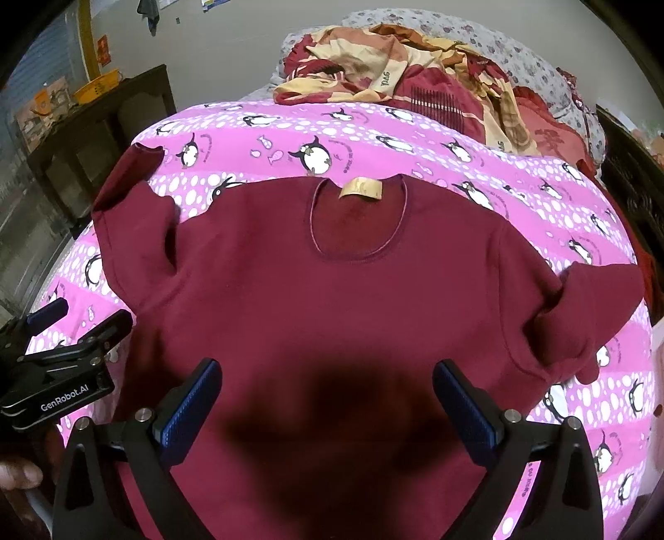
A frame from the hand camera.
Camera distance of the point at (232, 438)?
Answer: 155 mm
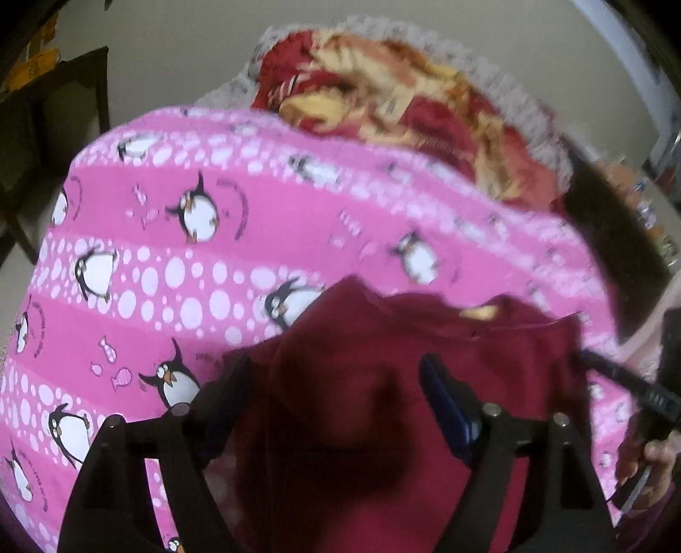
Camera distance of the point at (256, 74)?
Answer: 573 mm
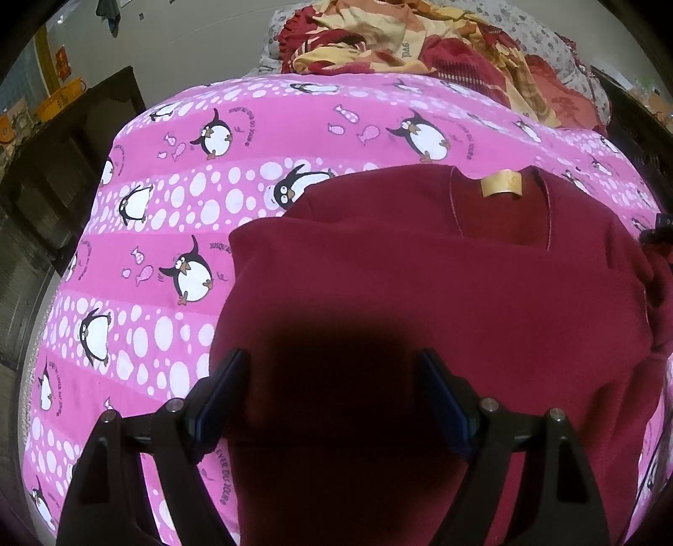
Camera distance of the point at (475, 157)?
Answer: 179 mm
